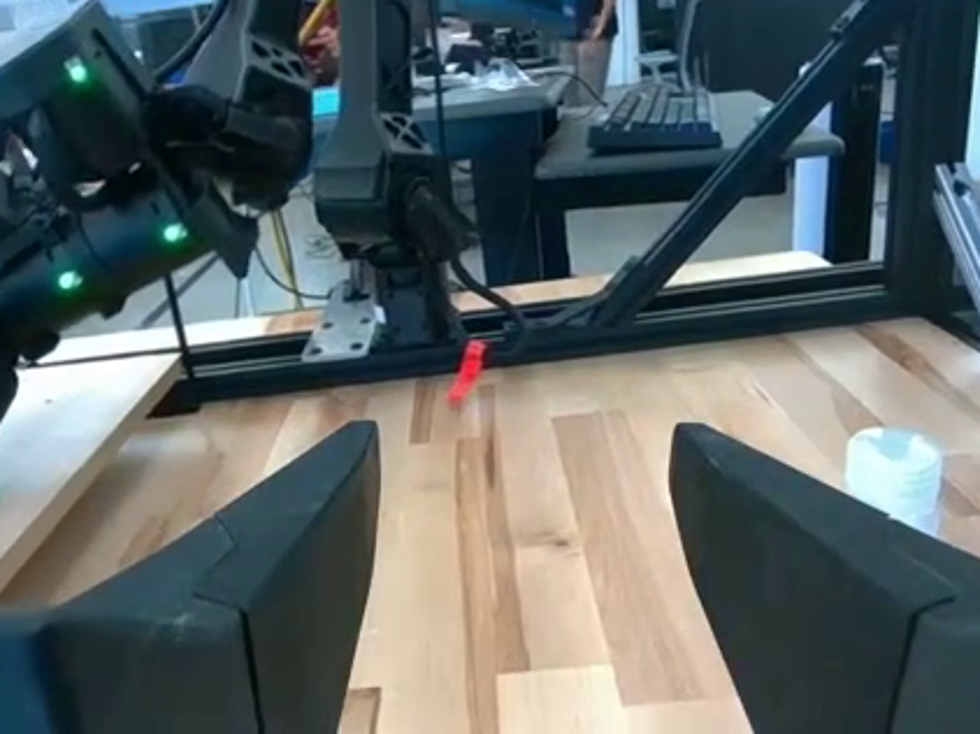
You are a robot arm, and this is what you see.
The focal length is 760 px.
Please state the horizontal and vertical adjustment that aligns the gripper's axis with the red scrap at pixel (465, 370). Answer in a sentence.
Move the gripper 0.3 inches to the left and 6.2 inches down.
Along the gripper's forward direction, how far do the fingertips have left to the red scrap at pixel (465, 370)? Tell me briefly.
15.4 inches forward.
